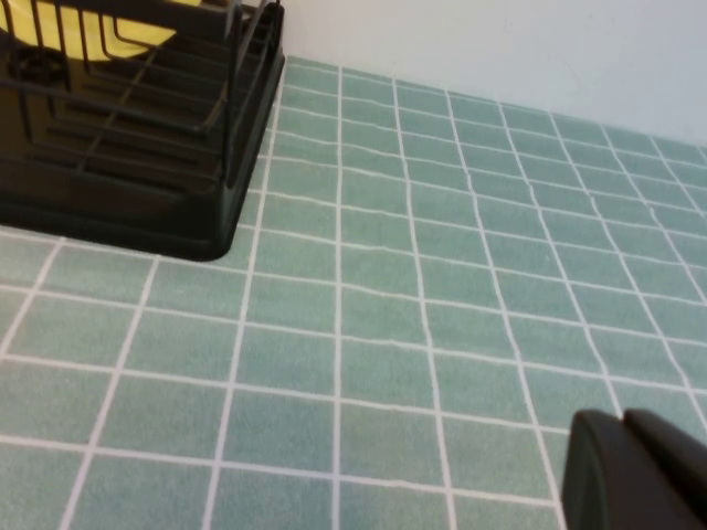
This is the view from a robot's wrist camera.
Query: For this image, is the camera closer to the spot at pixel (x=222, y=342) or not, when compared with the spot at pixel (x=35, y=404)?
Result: no
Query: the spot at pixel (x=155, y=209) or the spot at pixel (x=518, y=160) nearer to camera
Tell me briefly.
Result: The spot at pixel (x=155, y=209), it seems.
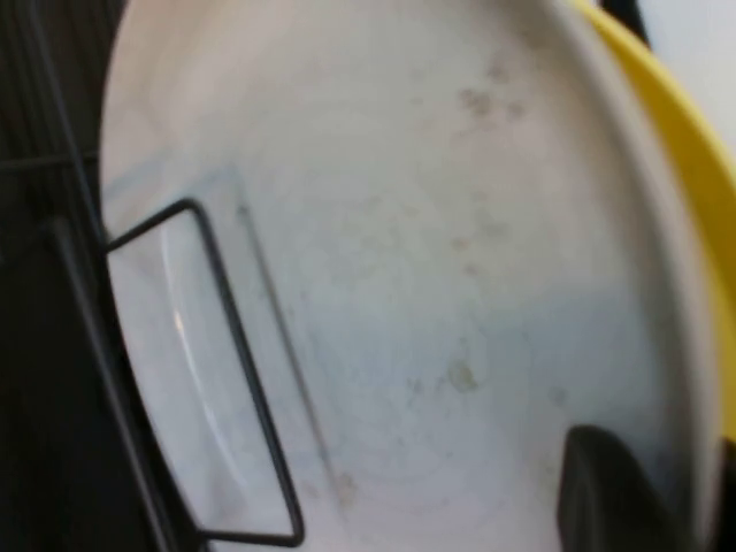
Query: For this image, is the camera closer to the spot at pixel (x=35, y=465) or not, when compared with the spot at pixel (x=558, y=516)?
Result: no
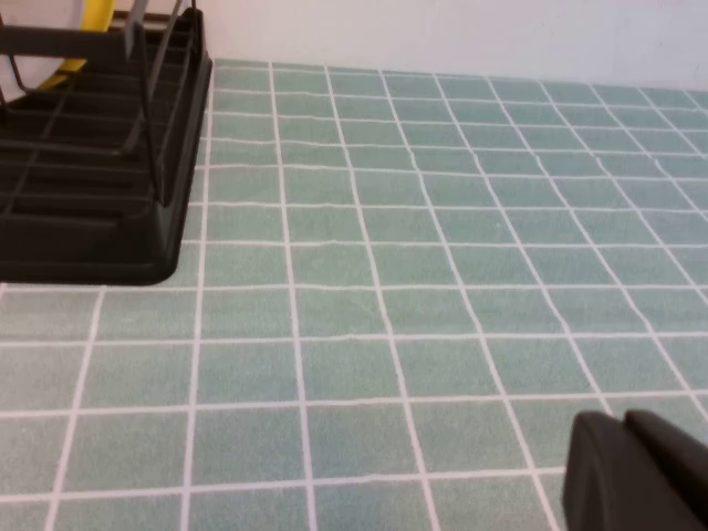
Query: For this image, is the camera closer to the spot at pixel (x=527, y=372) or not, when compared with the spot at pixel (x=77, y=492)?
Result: no
